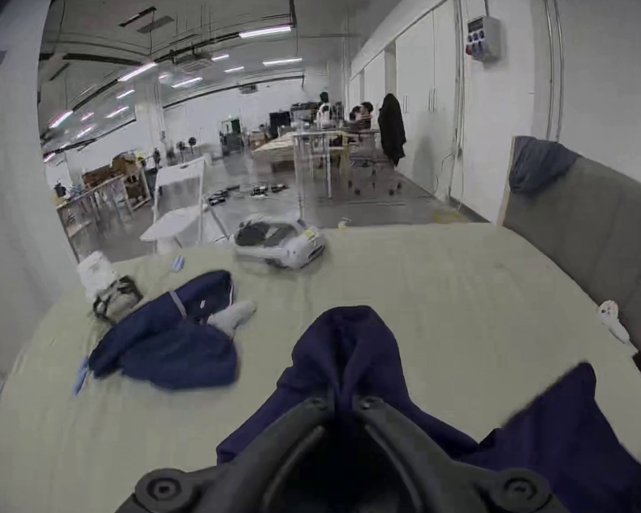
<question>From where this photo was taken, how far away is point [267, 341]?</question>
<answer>451 millimetres</answer>
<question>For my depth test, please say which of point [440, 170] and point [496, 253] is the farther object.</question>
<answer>Point [440, 170]</answer>
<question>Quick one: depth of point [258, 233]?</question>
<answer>718 millimetres</answer>
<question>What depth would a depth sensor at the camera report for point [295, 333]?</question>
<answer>466 millimetres</answer>
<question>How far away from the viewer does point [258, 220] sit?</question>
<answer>742 millimetres</answer>
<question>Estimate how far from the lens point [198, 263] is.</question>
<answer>762 millimetres</answer>
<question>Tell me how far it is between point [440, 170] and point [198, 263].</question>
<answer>2653 millimetres</answer>
